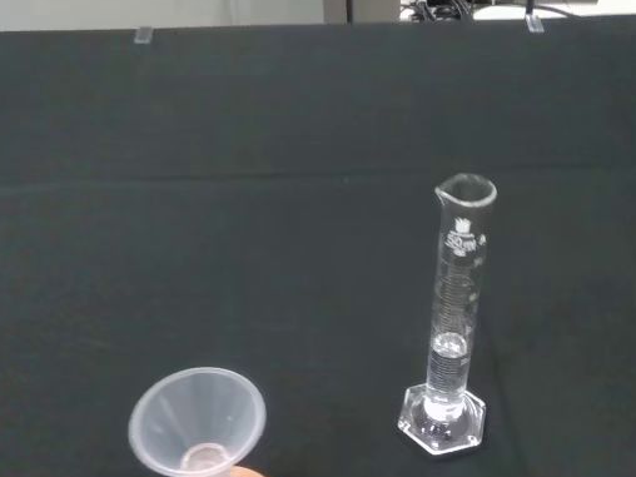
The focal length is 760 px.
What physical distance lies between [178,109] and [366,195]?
25.7 centimetres

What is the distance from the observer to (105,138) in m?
0.808

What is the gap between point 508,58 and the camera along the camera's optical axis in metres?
0.917

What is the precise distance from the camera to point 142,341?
0.588 meters

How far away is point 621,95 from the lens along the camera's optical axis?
843 millimetres

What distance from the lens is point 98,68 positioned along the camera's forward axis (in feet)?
3.033

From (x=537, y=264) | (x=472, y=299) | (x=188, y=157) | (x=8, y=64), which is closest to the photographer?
(x=472, y=299)

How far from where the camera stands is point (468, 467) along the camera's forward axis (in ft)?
1.612

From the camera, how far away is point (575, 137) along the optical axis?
2.569ft

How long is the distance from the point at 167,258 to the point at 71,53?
1.365ft

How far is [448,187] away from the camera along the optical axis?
401 millimetres

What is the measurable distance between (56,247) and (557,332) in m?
0.425

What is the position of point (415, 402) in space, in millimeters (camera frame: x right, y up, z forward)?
(67, -114, 524)

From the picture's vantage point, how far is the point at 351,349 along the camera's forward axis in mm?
573

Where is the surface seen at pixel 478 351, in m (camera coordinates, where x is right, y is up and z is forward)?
(0.120, -0.085, 0.566)

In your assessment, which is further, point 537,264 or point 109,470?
point 537,264

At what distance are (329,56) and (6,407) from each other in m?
0.564

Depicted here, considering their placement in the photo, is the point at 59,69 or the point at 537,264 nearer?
the point at 537,264

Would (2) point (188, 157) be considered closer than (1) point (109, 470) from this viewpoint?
No

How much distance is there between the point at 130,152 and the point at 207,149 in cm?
7.6

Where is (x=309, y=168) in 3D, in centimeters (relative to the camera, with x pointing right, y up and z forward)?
(-0.8, 6.9, 75.7)

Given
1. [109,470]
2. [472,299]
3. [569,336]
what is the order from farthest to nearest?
[569,336] > [109,470] > [472,299]

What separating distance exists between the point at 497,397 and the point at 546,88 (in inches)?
17.76
